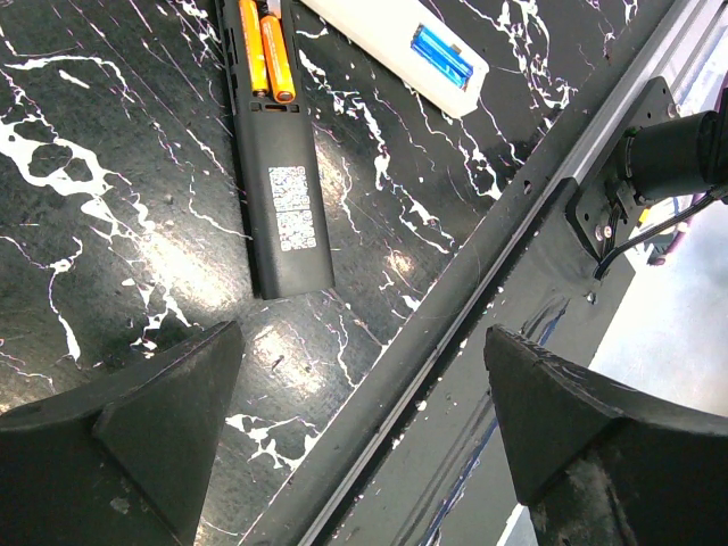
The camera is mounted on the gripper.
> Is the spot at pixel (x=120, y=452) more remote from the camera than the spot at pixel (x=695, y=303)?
No.
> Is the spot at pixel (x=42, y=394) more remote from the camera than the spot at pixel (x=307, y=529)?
No.
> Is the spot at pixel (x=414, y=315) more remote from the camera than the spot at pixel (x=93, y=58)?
Yes.
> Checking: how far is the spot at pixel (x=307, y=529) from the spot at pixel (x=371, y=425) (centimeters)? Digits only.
7
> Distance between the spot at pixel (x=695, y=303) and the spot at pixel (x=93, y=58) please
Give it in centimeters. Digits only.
55
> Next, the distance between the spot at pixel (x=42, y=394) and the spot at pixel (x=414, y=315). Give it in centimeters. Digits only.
20
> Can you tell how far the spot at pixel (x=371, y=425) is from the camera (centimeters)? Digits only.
28
